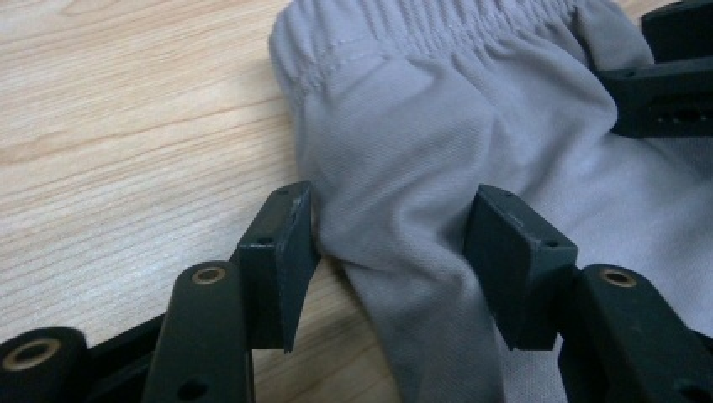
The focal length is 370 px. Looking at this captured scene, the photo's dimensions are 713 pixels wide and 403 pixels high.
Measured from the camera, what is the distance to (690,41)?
131mm

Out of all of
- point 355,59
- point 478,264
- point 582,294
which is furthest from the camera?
point 355,59

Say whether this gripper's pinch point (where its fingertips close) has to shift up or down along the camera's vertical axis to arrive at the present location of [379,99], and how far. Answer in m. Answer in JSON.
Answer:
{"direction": "up", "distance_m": 0.039}

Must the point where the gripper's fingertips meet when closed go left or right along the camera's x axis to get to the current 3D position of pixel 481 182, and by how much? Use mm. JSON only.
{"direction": "right", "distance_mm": 26}

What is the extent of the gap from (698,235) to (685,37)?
0.250ft

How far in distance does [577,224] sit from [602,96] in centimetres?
4.6

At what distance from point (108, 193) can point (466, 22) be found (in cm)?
13.7

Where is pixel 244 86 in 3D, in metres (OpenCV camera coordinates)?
(-0.040, -0.042, 0.131)

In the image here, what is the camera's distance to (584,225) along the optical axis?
10.4 cm

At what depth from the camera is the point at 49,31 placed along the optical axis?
0.434 feet

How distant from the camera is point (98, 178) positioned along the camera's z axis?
11.2 centimetres

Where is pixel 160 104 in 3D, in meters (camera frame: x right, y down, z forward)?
(-0.067, -0.033, 0.125)

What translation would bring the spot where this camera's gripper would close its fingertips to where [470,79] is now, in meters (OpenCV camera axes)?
(0.031, -0.051, 0.016)

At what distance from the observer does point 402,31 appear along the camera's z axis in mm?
128

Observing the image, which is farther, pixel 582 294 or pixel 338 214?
pixel 338 214

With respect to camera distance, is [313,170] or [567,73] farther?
[567,73]

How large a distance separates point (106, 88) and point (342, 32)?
0.275 feet

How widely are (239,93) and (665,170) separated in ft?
0.48

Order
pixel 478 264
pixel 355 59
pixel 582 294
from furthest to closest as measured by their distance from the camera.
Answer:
pixel 355 59 > pixel 478 264 > pixel 582 294

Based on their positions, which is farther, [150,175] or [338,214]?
[150,175]

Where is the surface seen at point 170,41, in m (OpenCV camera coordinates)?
(-0.070, -0.060, 0.136)

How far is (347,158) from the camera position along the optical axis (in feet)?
0.32

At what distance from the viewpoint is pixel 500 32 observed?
13.6 cm

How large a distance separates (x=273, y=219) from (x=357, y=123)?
3.8 cm

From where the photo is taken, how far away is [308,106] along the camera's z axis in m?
0.10

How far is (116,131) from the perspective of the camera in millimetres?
119

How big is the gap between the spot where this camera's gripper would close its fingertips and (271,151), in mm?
46
